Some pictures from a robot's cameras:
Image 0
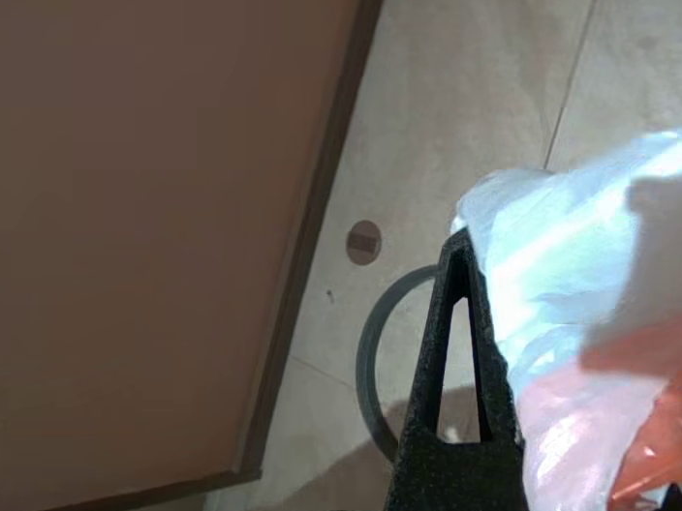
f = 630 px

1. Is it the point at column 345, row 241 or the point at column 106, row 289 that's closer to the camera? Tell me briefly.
It's the point at column 106, row 289.
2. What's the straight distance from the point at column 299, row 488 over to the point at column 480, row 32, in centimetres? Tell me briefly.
Roughly 59.7 cm in a straight line.
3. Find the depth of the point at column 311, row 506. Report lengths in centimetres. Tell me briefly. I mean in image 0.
Estimated at 79.2 cm.
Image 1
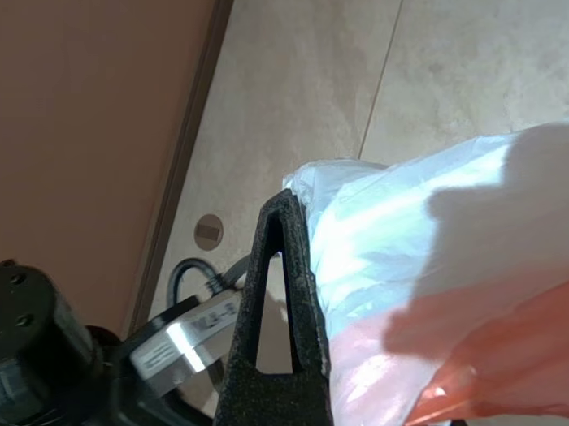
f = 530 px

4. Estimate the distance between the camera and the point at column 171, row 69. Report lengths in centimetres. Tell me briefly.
Maybe 76.3 cm.
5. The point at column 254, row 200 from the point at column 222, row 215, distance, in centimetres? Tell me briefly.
approx 5.9 cm
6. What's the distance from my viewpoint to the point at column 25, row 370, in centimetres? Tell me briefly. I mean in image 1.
Maybe 23.5 cm.
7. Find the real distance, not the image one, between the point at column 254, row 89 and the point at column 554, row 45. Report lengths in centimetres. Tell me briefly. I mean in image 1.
Somewhere around 39.0 cm.
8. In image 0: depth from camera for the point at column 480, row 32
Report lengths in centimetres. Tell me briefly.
Approximately 67.8 cm.
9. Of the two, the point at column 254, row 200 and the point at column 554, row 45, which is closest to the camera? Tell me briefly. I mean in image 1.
That would be the point at column 554, row 45.
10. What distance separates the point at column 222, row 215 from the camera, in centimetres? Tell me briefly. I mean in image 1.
77.8 cm, roughly.
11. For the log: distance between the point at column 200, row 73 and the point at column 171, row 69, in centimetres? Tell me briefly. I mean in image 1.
Approximately 5.3 cm.
